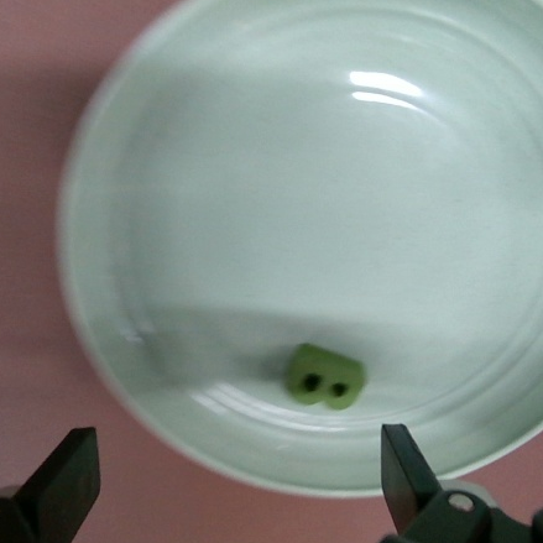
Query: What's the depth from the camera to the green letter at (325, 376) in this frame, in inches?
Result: Around 7.8 in.
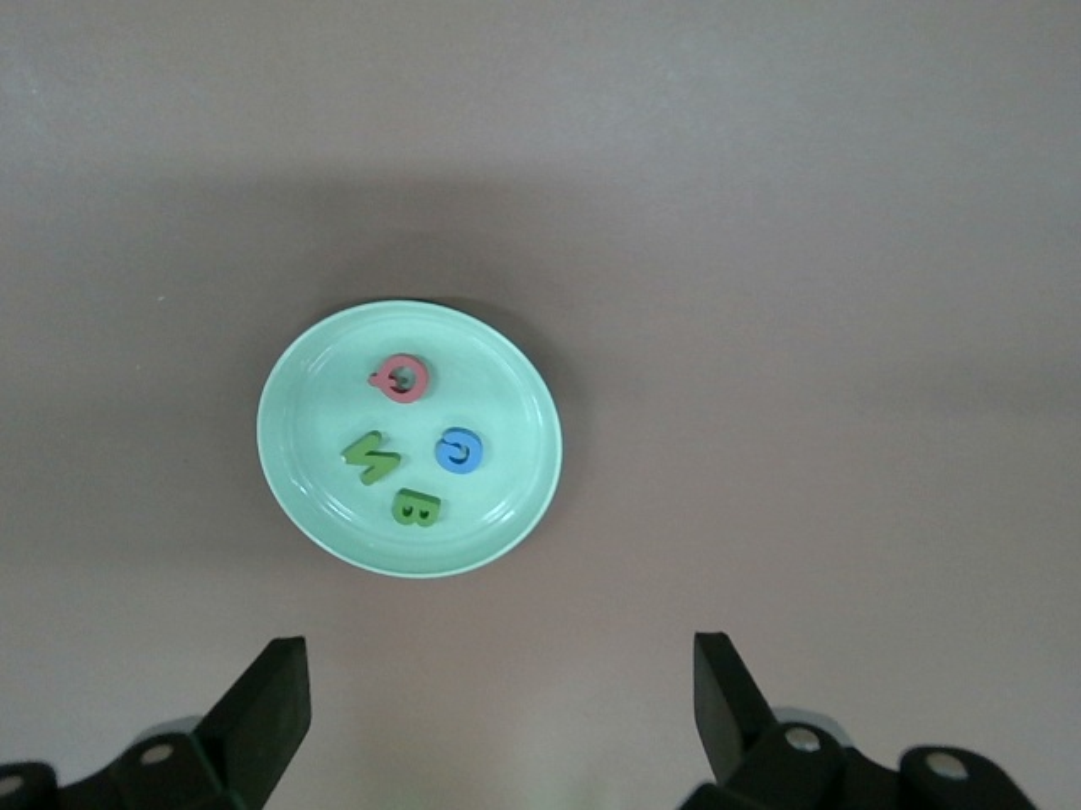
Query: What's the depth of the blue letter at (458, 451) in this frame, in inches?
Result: Around 17.5 in.
